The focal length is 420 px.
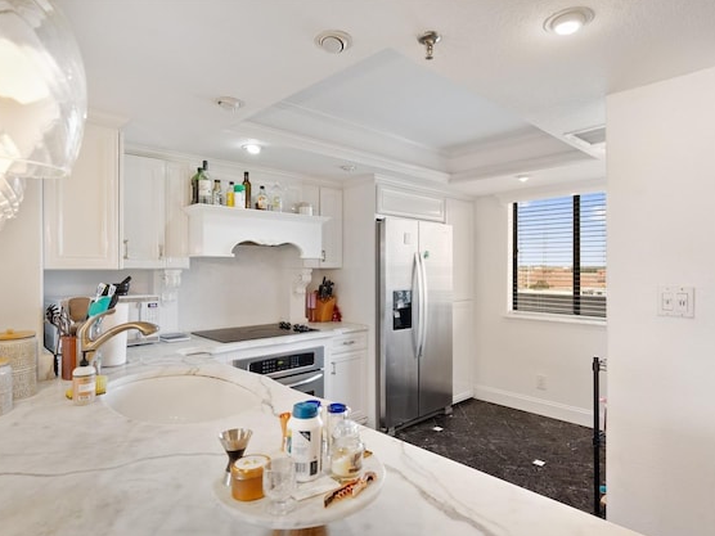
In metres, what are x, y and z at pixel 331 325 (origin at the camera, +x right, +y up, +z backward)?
(-0.22, -0.48, -3.46)

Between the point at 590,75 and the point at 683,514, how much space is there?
1.80 meters

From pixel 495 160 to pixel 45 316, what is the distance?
3.27 meters

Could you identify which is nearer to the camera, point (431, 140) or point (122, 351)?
point (122, 351)

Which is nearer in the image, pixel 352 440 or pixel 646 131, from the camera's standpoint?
pixel 352 440

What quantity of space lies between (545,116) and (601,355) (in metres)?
2.31

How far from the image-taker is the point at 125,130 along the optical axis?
93.6 inches

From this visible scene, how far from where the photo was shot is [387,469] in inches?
39.1

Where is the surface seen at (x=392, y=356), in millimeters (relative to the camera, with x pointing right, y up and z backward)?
(292, -728, -3403)

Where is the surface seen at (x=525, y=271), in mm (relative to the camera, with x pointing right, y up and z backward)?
(1668, -38, -4095)

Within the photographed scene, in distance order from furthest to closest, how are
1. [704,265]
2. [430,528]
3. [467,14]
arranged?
[704,265], [467,14], [430,528]

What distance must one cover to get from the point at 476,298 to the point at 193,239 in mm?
2866

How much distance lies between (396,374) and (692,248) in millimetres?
2265

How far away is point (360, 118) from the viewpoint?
301cm

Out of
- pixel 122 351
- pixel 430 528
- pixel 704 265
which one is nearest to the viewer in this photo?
pixel 430 528

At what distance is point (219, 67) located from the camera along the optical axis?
1.67 metres

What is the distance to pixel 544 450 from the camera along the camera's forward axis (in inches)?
121

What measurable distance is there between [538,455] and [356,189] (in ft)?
8.22

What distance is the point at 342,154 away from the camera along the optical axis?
2.96 meters

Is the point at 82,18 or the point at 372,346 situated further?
the point at 372,346

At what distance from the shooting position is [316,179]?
3548mm

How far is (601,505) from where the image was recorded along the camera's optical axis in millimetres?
2254

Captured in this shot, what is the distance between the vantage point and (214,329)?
3.27m
